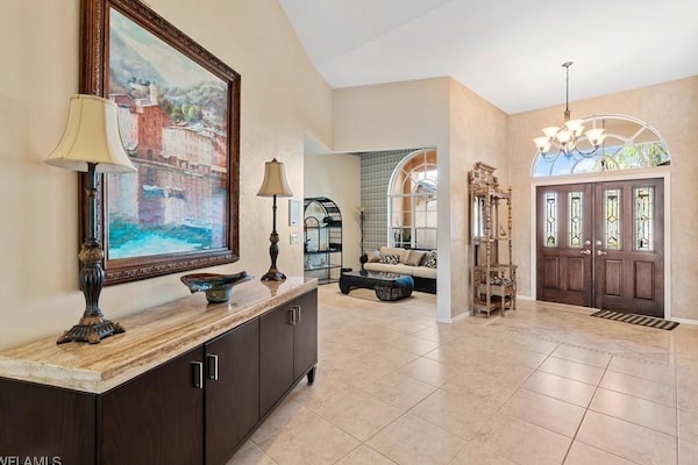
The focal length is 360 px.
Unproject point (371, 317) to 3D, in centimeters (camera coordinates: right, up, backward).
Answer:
(34, -126, -530)

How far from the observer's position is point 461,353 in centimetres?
377

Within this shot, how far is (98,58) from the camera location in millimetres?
1715

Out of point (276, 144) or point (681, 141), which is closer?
point (276, 144)

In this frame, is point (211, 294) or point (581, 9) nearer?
point (211, 294)

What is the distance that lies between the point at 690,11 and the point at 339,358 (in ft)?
15.9

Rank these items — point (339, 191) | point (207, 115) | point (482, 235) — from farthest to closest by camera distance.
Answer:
1. point (339, 191)
2. point (482, 235)
3. point (207, 115)

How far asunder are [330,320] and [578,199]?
14.7ft

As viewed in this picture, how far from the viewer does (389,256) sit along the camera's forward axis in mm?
8409

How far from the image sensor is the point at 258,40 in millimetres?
3273

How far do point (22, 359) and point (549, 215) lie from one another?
675cm

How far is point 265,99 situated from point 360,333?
9.61ft

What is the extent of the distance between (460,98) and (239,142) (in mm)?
3534

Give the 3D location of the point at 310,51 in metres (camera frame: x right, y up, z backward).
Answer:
(-0.48, 2.22, -4.37)

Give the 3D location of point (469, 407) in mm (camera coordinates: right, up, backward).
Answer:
(895, -1298, -2654)

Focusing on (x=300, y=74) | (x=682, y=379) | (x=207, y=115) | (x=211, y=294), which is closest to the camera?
(x=211, y=294)

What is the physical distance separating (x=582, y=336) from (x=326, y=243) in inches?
238

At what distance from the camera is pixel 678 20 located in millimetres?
3538

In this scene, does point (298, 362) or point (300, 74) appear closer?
point (298, 362)

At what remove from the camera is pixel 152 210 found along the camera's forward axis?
2.08 metres

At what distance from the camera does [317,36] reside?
4077mm

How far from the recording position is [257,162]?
10.6 ft

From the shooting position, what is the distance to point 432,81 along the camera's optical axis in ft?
16.3
